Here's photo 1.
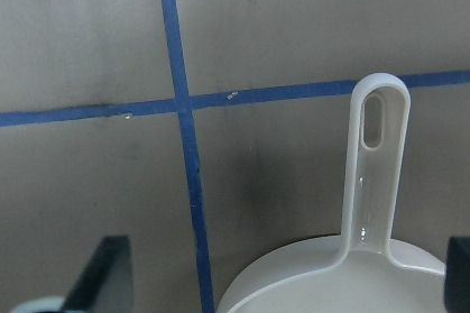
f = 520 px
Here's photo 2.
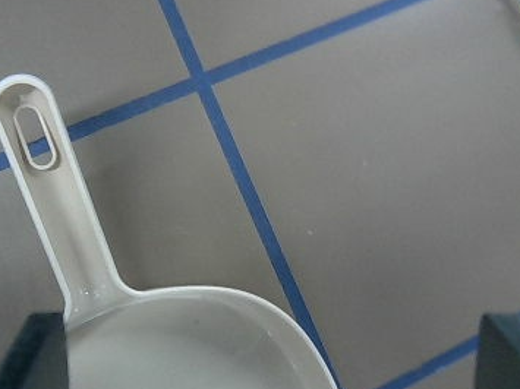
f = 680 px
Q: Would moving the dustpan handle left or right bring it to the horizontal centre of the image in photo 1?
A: left
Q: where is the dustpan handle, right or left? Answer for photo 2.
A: left
